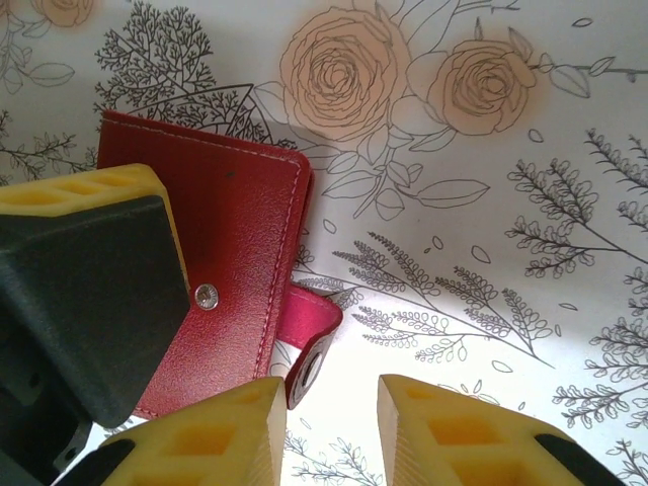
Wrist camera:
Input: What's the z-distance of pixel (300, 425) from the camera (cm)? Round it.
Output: Estimated at 15 cm.
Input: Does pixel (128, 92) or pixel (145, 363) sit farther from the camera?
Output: Pixel (128, 92) sits farther back.
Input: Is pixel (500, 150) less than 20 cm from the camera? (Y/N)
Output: Y
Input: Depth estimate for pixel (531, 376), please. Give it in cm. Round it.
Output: 12 cm, roughly.
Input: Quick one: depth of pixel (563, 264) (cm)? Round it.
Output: Estimated at 11 cm.
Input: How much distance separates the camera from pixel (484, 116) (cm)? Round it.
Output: It's 11 cm away.
